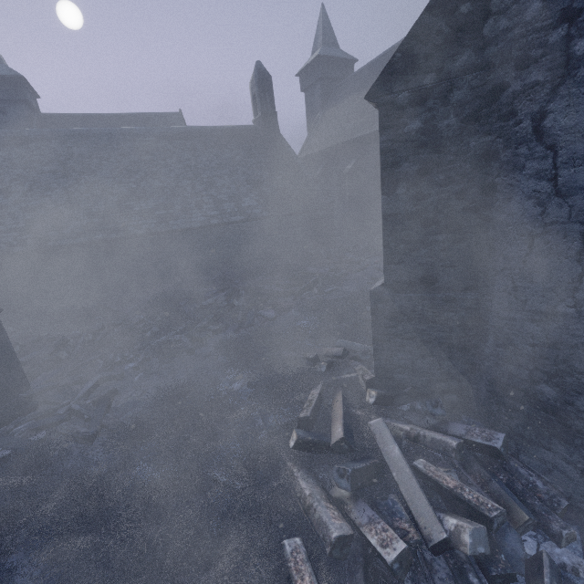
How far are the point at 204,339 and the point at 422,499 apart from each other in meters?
6.65

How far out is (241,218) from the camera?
16438 millimetres

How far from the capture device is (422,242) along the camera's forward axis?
3.84m

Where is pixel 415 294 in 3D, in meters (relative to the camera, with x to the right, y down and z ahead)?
(1.74, 0.03, 4.10)

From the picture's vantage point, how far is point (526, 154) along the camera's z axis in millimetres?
2953

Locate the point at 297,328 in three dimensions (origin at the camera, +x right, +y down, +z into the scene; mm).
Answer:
(134, 989, 7816)

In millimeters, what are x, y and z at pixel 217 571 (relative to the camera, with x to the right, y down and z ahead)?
(-715, 2690, 2809)

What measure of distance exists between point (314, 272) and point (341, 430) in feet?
30.8

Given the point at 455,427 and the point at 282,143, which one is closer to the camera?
the point at 455,427

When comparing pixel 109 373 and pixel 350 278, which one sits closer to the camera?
pixel 109 373

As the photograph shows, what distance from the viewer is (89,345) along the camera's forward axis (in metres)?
8.82

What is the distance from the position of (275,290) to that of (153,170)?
11859 millimetres

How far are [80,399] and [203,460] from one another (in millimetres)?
3694

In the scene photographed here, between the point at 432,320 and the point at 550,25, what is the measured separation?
10.4 ft

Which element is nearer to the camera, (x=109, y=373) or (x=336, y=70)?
(x=109, y=373)

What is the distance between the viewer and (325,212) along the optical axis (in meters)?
18.5

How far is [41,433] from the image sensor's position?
529cm

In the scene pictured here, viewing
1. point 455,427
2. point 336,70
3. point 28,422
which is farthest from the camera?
point 336,70

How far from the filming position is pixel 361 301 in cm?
934

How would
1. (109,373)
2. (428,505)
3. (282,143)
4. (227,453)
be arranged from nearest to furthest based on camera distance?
(428,505)
(227,453)
(109,373)
(282,143)

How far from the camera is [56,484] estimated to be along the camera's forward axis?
4.07 meters

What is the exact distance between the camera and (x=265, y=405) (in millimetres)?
5145

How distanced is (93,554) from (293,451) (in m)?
2.39
